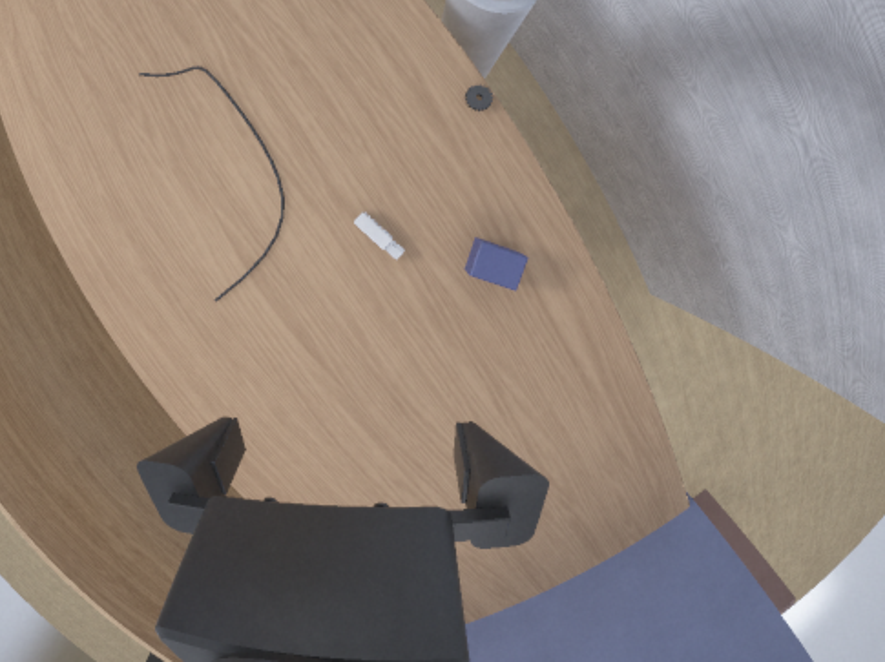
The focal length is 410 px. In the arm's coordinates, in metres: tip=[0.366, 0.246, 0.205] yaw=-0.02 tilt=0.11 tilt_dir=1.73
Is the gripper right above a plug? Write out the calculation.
Plug: pixel (378, 234)
Where the gripper would land: (383, 294)
Offset right in the picture ≈ -0.003 m
Offset up in the picture ≈ 0.061 m
Picture right, in the arm's axes = (cos(yaw), sin(yaw)) = (cos(-0.02), sin(-0.02)) = (1.000, -0.020)
Picture up, in the arm's axes = (-sin(yaw), cos(yaw)) = (0.020, 1.000)
Move = offset right × picture right + offset up × picture up = -0.003 × (1.000, -0.020) + 0.061 × (0.020, 1.000) = (-0.002, 0.061) m
New position = tip + move = (0.366, 0.246) + (-0.002, 0.061) = (0.364, 0.307) m
Length of the move = √((-0.002)² + 0.061²) = 0.061 m
Lined up (within 0.02 m)? 0.061 ≥ 0.02, so no
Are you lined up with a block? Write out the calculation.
Block: pixel (495, 263)
Where the gripper would land: (383, 294)
Offset right in the picture ≈ 0.100 m
Offset up in the picture ≈ 0.038 m
Picture right, in the arm's axes = (cos(yaw), sin(yaw)) = (cos(-0.02), sin(-0.02)) = (1.000, -0.020)
Picture up, in the arm's axes = (-sin(yaw), cos(yaw)) = (0.020, 1.000)
Move = offset right × picture right + offset up × picture up = 0.100 × (1.000, -0.020) + 0.038 × (0.020, 1.000) = (0.101, 0.036) m
New position = tip + move = (0.366, 0.246) + (0.101, 0.036) = (0.467, 0.282) m
Length of the move = √(0.101² + 0.036²) = 0.107 m
Lined up (within 0.02 m)? 0.107 ≥ 0.02, so no
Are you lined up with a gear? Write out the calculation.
Gear: pixel (475, 101)
Where the gripper would land: (383, 294)
Offset right in the picture ≈ 0.084 m
Offset up in the picture ≈ 0.187 m
Picture right, in the arm's axes = (cos(yaw), sin(yaw)) = (cos(-0.02), sin(-0.02)) = (1.000, -0.020)
Picture up, in the arm's axes = (-sin(yaw), cos(yaw)) = (0.020, 1.000)
Move = offset right × picture right + offset up × picture up = 0.084 × (1.000, -0.020) + 0.187 × (0.020, 1.000) = (0.088, 0.185) m
New position = tip + move = (0.366, 0.246) + (0.088, 0.185) = (0.454, 0.431) m
Length of the move = √(0.088² + 0.185²) = 0.205 m
Lined up (within 0.02 m)? 0.205 ≥ 0.02, so no
